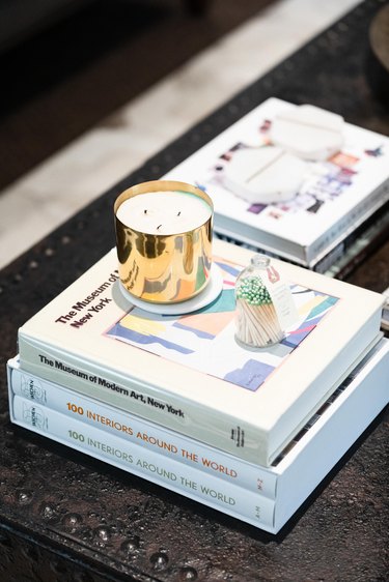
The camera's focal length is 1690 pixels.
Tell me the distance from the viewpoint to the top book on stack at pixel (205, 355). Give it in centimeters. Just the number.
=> 161.1
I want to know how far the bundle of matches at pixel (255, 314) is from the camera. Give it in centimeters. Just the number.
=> 160.5
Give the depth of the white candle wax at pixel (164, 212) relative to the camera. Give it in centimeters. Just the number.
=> 167.7
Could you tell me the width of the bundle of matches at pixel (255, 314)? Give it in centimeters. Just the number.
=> 3.7
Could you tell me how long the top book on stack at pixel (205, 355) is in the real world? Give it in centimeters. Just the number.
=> 32.6
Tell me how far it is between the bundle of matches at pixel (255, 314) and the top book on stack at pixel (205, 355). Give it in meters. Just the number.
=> 0.062
